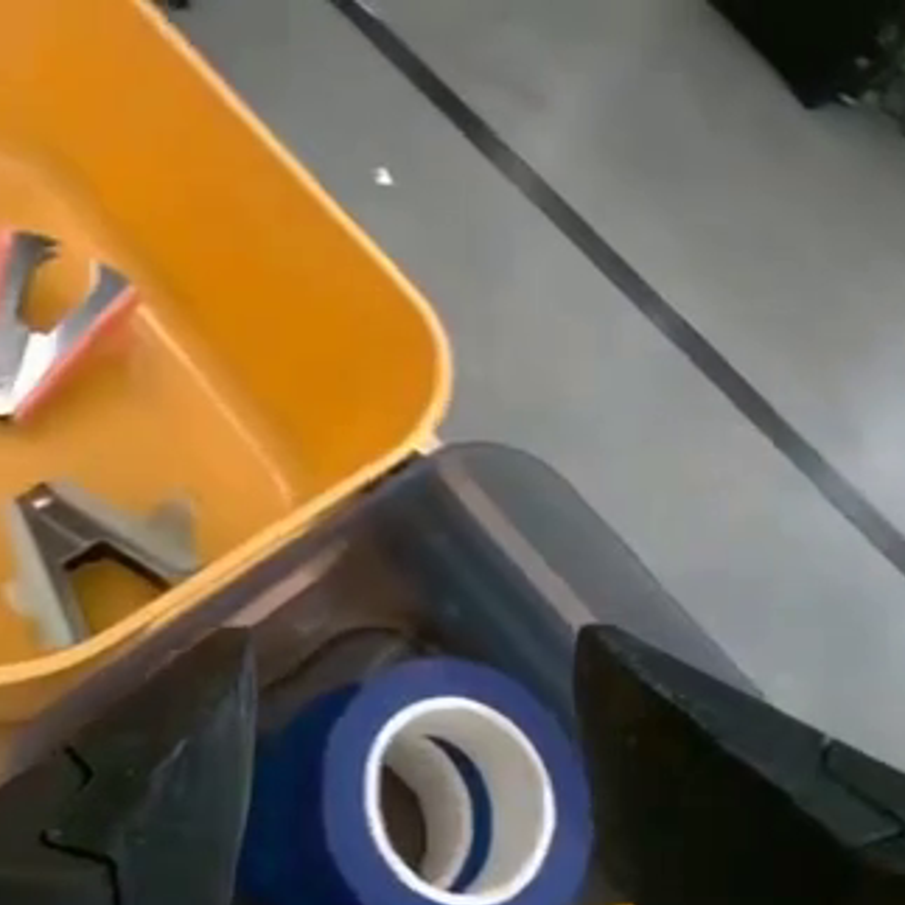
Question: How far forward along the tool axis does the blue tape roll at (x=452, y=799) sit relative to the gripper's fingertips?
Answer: 0.084 m forward.

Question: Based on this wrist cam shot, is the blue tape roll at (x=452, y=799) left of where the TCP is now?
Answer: No

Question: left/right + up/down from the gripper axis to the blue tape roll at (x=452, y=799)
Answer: 0.015 m right / 0.088 m down.

